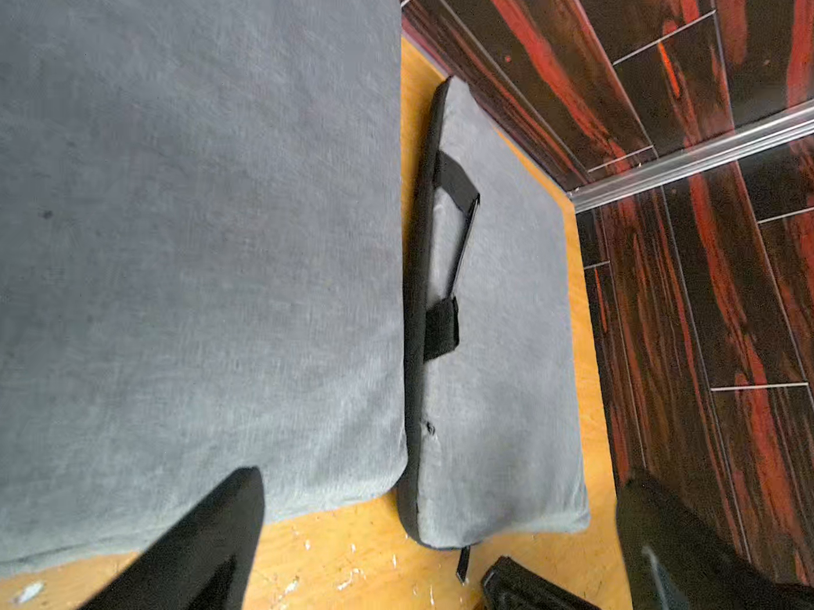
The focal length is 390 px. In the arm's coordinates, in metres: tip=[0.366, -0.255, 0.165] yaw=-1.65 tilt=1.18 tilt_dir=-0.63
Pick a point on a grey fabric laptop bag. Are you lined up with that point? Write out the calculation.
Grey fabric laptop bag: pixel (494, 475)
Spot straight below the gripper: (213, 473)
Gap right in the picture ≈ 0.226 m
Gap up in the picture ≈ -0.007 m
Picture right, in the arm's axes = (cos(yaw), sin(yaw)) = (cos(-1.65), sin(-1.65)) = (-0.079, -0.997)
Picture up, in the arm's axes = (-sin(yaw), cos(yaw)) = (0.997, -0.079)
Move = gap right · picture right + gap up · picture up = 0.226 · (-0.079, -0.997) + (-0.007) · (0.997, -0.079) = (-0.025, -0.225) m
New position = tip + move = (0.366, -0.255) + (-0.025, -0.225) = (0.341, -0.480) m
Length of the move = √((-0.025)² + (-0.225)²) = 0.226 m
Lined up (within 0.02 m)? 0.226 ≥ 0.02, so no
